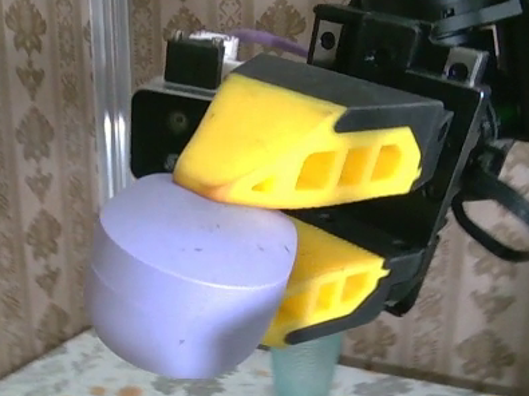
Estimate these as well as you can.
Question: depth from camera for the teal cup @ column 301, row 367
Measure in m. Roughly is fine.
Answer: ~0.55m

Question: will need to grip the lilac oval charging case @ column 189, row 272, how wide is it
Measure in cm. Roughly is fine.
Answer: ~4cm

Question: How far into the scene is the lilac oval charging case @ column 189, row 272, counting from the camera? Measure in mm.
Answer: ~91mm

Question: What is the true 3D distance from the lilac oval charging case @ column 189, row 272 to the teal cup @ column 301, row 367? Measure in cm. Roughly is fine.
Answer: ~48cm

